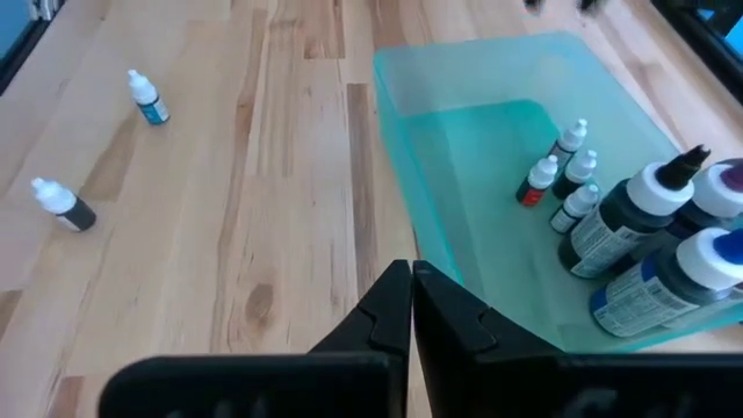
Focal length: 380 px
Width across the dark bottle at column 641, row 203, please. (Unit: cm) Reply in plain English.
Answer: Maybe 3.4 cm.
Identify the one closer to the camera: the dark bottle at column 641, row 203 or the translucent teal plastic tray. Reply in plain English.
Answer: Should be the dark bottle.
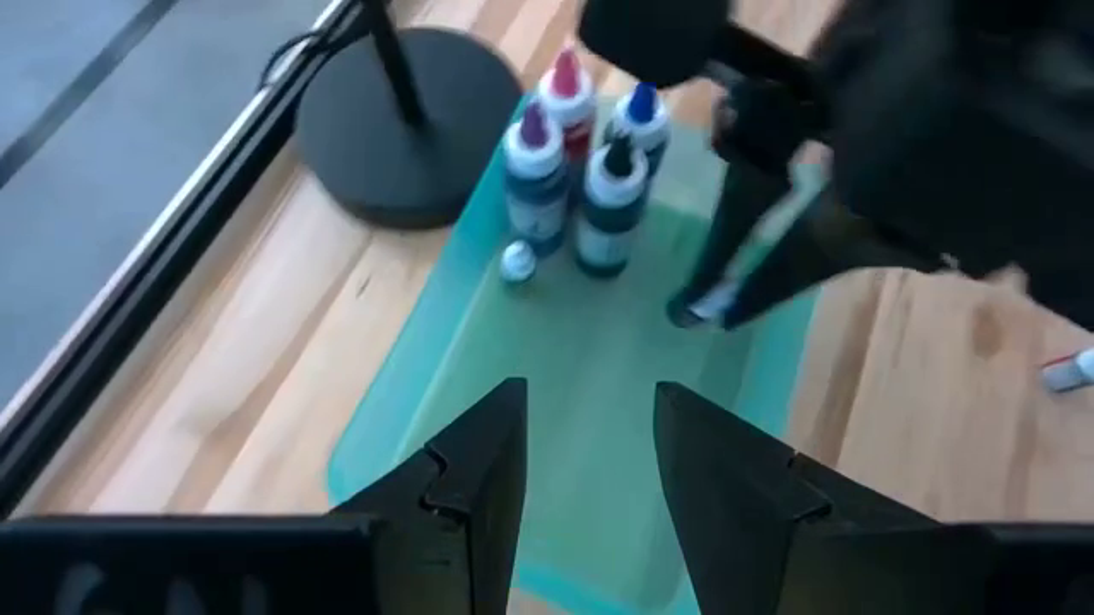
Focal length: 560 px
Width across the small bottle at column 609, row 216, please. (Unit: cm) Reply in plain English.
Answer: Maybe 3.1 cm.
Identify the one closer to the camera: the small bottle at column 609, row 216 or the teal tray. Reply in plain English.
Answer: Should be the small bottle.
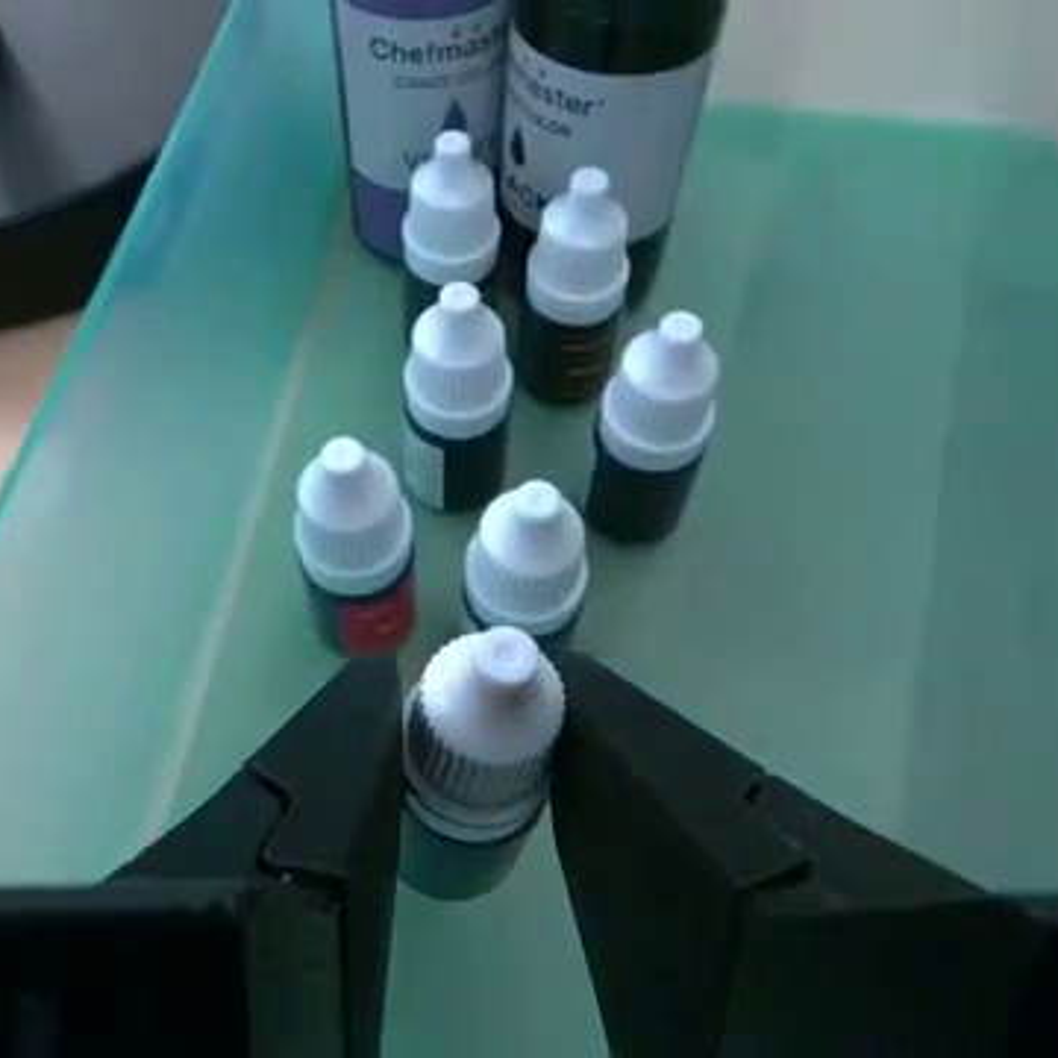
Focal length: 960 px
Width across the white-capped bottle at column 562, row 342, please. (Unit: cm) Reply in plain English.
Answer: Maybe 1.7 cm.
